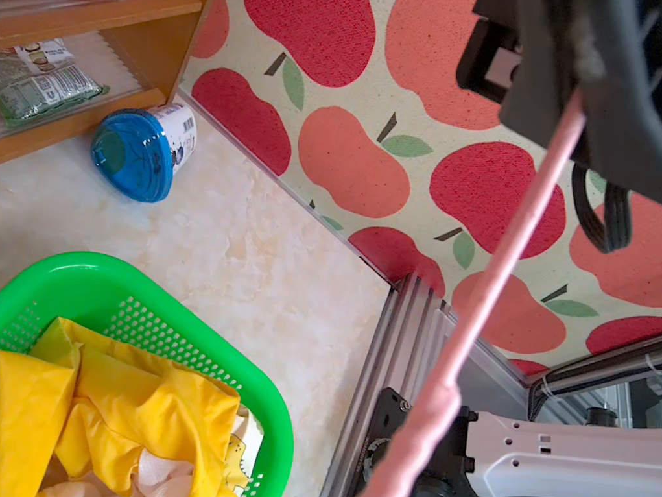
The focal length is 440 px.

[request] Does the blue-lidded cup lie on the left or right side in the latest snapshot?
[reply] left
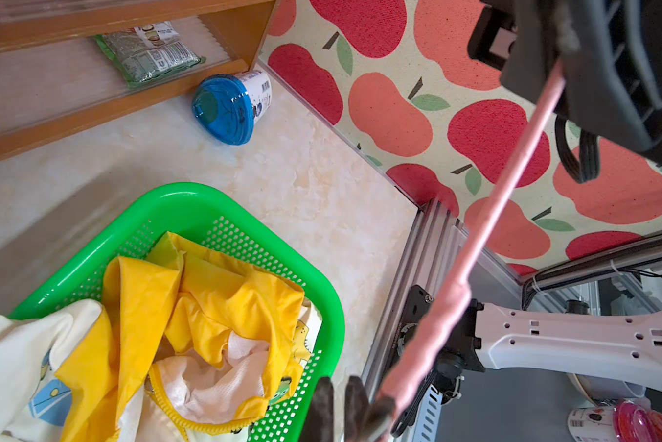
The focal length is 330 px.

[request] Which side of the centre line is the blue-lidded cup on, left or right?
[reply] left
